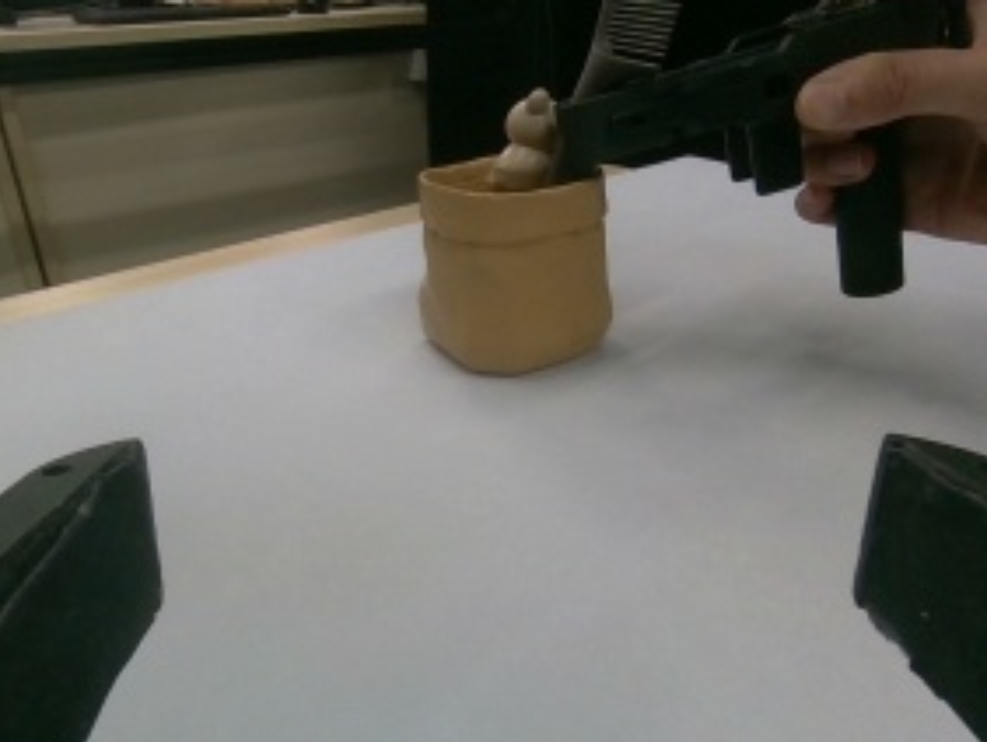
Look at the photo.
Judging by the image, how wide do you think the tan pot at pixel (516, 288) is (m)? Something like 0.074 m.
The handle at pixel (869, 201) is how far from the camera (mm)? About 296 mm.
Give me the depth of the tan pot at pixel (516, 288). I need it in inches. The camera is 11.9 in from the tan pot at pixel (516, 288).
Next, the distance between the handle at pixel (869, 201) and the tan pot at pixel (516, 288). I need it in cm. Looks like 14.3 cm.
